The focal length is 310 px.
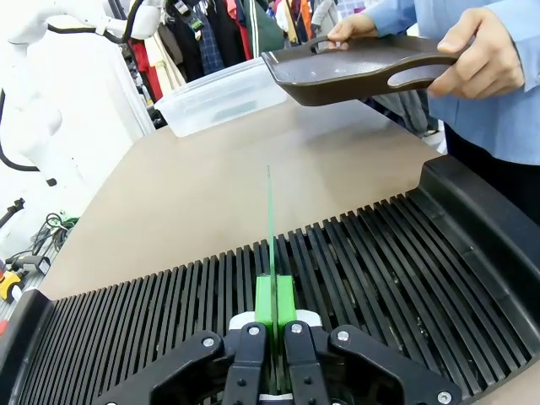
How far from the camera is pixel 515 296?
14.1 cm

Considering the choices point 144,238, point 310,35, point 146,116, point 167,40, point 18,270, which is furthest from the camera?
point 310,35

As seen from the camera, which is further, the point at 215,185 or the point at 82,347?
the point at 215,185

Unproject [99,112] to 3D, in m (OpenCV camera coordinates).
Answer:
(-1.079, -0.613, 1.645)

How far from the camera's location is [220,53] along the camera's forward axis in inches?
63.66

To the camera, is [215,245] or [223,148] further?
[223,148]

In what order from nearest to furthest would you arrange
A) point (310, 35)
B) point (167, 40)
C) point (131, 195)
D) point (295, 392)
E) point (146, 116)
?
point (295, 392)
point (131, 195)
point (167, 40)
point (146, 116)
point (310, 35)

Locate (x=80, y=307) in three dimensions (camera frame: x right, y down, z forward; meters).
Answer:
(-0.197, 0.101, 0.262)

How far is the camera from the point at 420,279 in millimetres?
188

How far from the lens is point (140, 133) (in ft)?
6.262

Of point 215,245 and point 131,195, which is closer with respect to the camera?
point 215,245

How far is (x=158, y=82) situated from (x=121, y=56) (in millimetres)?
448

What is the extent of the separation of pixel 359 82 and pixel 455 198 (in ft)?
0.455

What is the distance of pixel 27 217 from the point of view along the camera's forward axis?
1.032m

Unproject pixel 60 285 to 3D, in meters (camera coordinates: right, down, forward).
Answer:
(-0.283, 0.102, 0.333)

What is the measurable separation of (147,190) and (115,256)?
0.599 ft

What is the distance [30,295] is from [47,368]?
10.5cm

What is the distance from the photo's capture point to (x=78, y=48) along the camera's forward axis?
139.4 cm

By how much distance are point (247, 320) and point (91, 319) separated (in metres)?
0.207

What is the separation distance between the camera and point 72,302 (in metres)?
0.271

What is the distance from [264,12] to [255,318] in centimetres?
183.0

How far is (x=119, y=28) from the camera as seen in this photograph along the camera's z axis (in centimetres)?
67.8

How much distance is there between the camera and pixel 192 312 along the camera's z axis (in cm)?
22.0
